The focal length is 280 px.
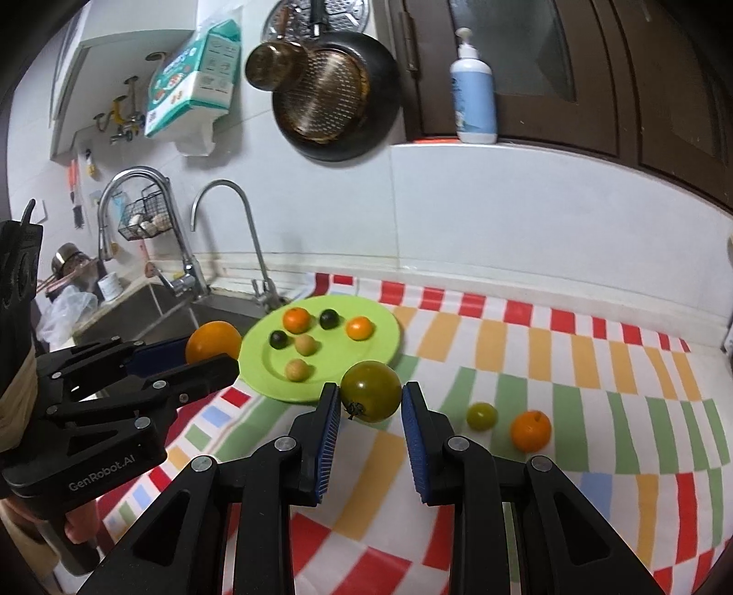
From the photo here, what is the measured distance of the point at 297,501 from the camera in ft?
0.21

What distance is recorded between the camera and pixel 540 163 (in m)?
0.29

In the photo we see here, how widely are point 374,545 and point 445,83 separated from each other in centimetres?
58.3

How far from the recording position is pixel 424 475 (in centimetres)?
7.0

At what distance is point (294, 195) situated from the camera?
1.578 ft

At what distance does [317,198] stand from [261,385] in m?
0.33

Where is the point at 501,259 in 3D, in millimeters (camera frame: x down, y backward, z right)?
(-84, -393, 199)

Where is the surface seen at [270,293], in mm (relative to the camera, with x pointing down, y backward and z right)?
(-40, -501, -185)

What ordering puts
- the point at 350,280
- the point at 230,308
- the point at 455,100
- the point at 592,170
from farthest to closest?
the point at 230,308, the point at 350,280, the point at 455,100, the point at 592,170

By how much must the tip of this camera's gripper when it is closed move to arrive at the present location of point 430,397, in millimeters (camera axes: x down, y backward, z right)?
(52, -163, 64)

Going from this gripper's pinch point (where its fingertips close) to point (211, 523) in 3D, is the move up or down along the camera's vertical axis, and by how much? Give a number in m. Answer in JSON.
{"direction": "down", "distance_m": 0.016}

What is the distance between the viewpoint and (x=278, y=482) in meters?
0.06

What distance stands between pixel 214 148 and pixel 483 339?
0.66 metres

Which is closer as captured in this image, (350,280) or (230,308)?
(350,280)

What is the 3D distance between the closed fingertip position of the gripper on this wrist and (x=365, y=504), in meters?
0.14

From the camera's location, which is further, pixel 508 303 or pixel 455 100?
pixel 508 303

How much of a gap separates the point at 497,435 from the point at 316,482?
0.23 meters

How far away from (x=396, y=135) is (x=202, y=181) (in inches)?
19.34

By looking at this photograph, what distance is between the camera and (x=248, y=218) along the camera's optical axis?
423 millimetres

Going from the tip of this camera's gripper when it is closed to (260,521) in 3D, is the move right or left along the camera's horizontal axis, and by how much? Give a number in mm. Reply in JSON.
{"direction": "left", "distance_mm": 26}

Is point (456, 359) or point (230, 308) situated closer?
point (456, 359)

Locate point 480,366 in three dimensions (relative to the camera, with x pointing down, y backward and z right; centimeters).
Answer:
(6.3, -32.0, 13.2)

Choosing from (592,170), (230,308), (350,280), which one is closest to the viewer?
(592,170)

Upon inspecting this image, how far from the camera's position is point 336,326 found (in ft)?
1.36

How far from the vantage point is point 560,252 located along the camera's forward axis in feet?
1.13

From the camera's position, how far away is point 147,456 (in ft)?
0.23
